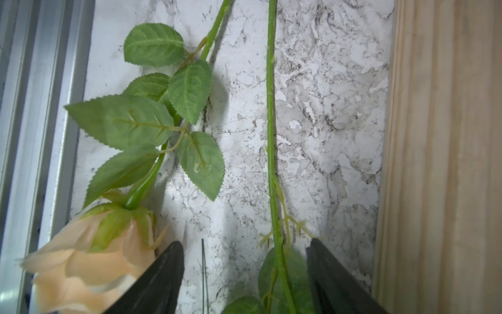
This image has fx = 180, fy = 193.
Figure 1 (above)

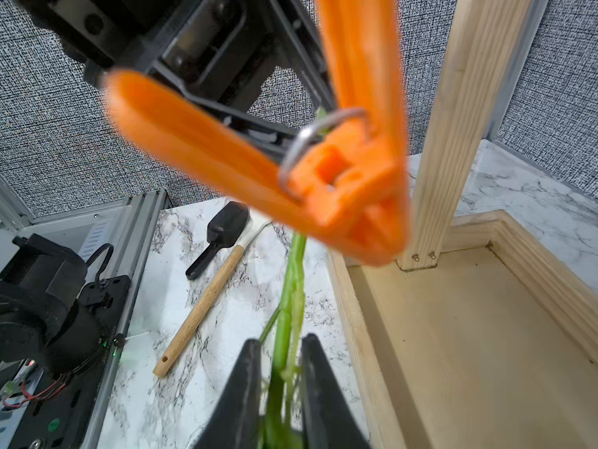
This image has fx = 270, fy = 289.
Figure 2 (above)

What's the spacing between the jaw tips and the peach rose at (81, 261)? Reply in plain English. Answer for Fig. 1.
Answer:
That's about 81 millimetres.
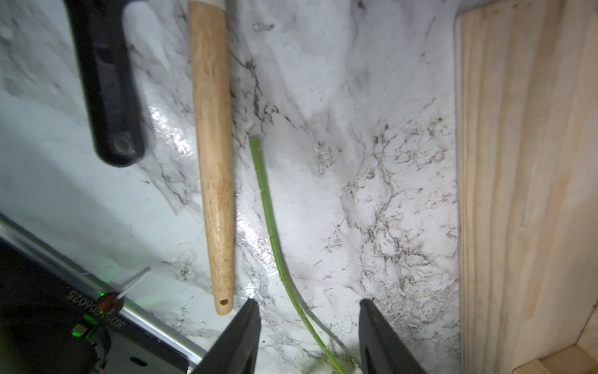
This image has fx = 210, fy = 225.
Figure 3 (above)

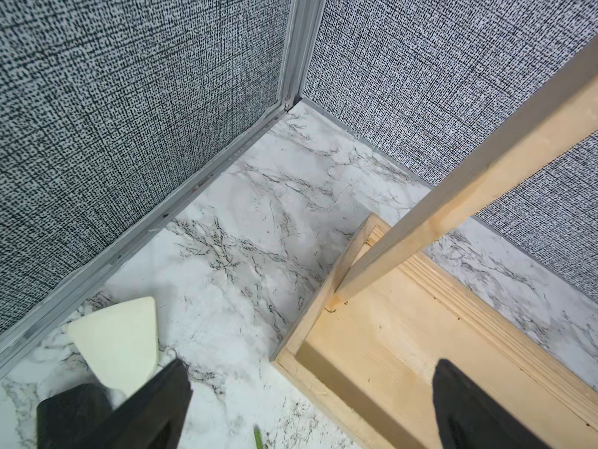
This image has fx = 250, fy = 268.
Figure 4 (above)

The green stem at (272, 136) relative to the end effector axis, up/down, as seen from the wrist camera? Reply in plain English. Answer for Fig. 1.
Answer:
That's 36 millimetres up, gripper frame.
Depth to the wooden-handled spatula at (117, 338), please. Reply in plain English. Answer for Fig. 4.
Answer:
Its depth is about 248 millimetres.
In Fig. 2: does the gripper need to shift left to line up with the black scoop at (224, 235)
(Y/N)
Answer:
Y
